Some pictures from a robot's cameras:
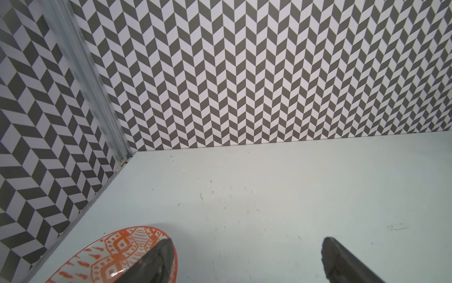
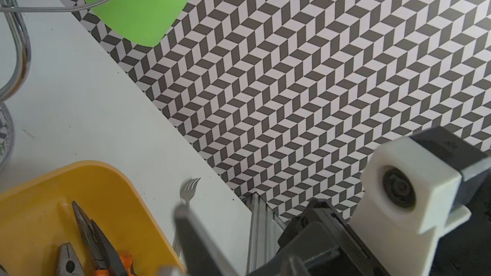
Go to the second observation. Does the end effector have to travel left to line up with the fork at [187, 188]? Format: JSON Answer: {"answer": true}
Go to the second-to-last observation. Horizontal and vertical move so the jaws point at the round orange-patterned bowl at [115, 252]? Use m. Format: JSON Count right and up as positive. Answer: {"right_m": -0.165, "up_m": -0.119}
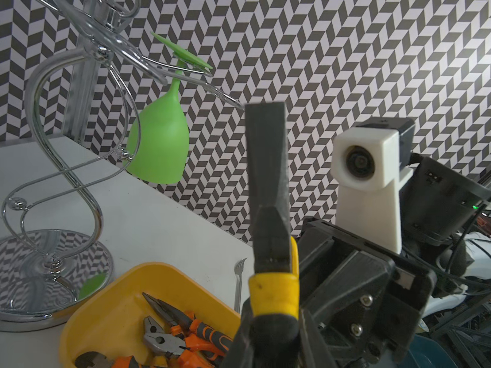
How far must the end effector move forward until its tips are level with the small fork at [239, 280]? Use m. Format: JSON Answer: {"answer_m": 0.297}
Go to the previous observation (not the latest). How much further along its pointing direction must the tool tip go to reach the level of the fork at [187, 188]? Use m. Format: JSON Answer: {"answer_m": 0.312}
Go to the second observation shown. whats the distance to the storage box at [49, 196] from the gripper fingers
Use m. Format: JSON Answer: {"answer_m": 0.272}
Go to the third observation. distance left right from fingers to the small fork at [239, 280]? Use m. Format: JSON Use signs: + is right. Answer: {"right_m": -0.065}
